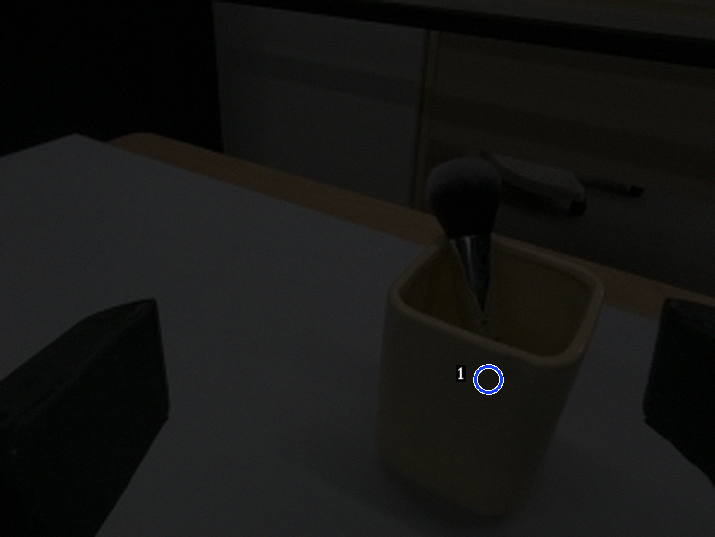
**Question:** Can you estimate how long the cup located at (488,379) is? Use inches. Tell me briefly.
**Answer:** I'd guess 5 inches.

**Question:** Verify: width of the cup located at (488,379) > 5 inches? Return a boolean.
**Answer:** false

